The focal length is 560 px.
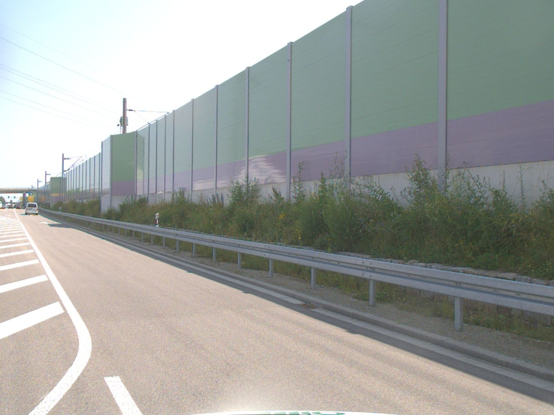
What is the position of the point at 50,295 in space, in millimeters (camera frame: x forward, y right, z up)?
(9559, -3884, -1445)

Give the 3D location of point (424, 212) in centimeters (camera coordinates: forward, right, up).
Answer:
(1180, 310, -10)

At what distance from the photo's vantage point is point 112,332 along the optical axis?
275 inches

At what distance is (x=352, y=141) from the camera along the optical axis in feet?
51.2

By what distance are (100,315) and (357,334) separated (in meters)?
3.65

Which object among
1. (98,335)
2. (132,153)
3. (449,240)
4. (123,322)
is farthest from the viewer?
(132,153)

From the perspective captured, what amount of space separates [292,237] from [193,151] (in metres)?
14.4

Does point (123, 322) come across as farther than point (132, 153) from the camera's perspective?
No

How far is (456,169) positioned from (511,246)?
294 cm

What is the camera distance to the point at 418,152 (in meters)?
11.4

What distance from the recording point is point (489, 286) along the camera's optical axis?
278 inches

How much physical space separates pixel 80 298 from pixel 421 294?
6.02 m

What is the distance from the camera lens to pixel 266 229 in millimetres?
17478

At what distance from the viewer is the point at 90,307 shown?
28.4 ft

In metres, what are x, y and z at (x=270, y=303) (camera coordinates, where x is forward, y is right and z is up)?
(9.41, -0.11, -1.54)

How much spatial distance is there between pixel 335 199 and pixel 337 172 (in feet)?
3.32

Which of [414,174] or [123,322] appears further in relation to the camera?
[414,174]

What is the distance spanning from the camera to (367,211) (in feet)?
45.1

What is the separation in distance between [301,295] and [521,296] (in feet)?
14.9

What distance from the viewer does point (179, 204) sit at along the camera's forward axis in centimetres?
2659

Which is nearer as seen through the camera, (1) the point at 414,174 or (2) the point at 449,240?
(2) the point at 449,240

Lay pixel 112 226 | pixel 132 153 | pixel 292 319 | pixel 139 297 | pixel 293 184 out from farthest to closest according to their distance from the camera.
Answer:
pixel 132 153 > pixel 112 226 > pixel 293 184 > pixel 139 297 > pixel 292 319

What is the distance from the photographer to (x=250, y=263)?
1519 centimetres
